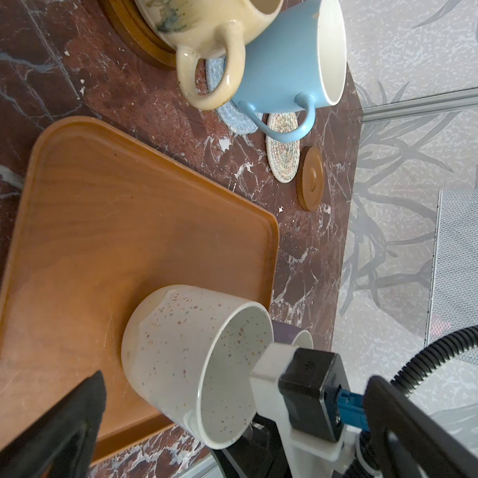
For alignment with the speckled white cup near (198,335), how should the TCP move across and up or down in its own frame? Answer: Move the gripper 2.0 cm to the left and 3.7 cm down.
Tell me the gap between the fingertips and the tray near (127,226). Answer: About 15.5 cm straight-line.
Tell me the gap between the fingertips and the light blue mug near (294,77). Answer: About 23.4 cm straight-line.
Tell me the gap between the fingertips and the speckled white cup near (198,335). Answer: About 7.5 cm straight-line.
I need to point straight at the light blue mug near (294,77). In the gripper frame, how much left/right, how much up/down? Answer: In the gripper's own frame, pointing the fingers straight at the light blue mug near (294,77) calls for a shift of 5.6 cm to the right and 10.0 cm up.
